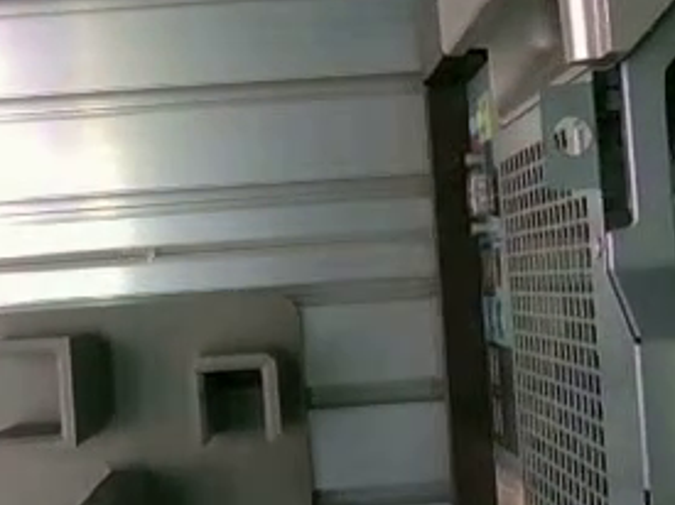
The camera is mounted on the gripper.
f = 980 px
Prompt: Estimate, in the real 3D scene, the distance from the surface at <401, 101> to the surface at <639, 101>. Reply in plain English.
Response: About 161 mm.

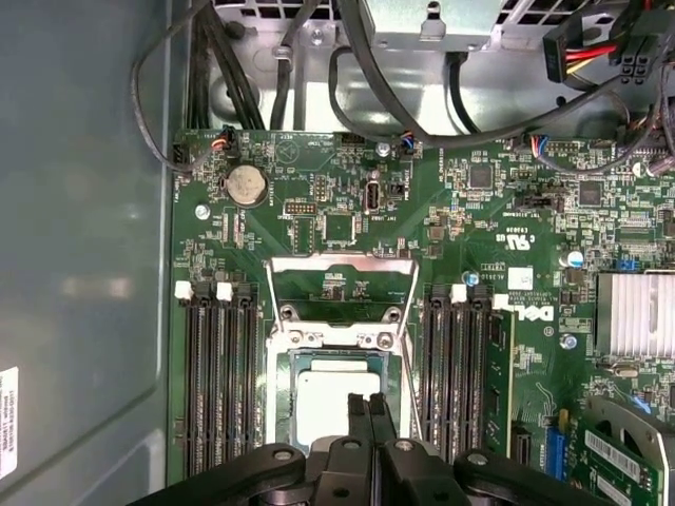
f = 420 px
Prompt: Estimate, in the real 3D scene, the distance from the surface at <73, 254> to the surface at <649, 320>. Reply in plain English.
Response: About 264 mm.

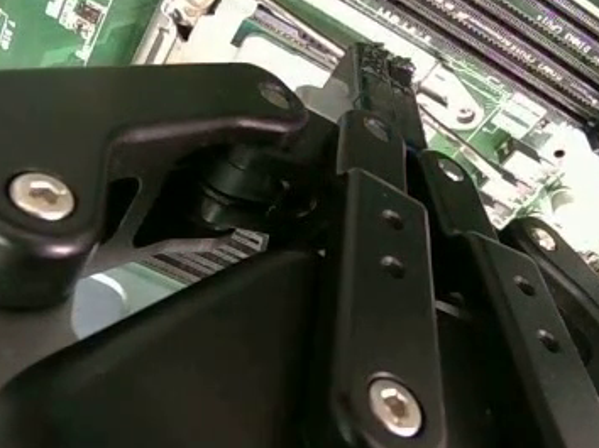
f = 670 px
Prompt: Estimate, in the real 3D scene, the distance from the surface at <535, 54> to the surface at <85, 158>. Reply in plain English.
Response: About 136 mm.

